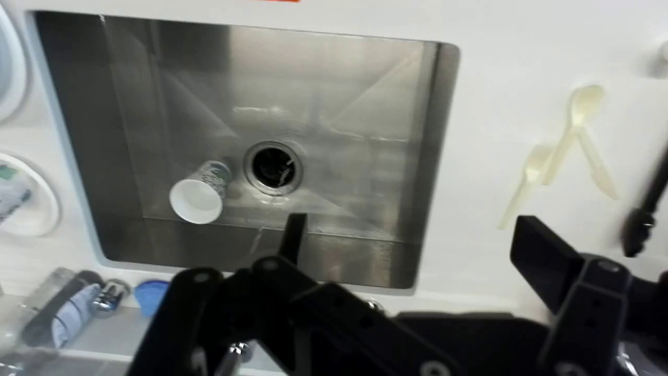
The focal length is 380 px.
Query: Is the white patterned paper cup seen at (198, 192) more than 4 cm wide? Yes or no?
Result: yes
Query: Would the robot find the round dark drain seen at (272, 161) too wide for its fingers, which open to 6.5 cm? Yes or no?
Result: yes
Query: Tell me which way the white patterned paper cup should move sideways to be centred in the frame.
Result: right
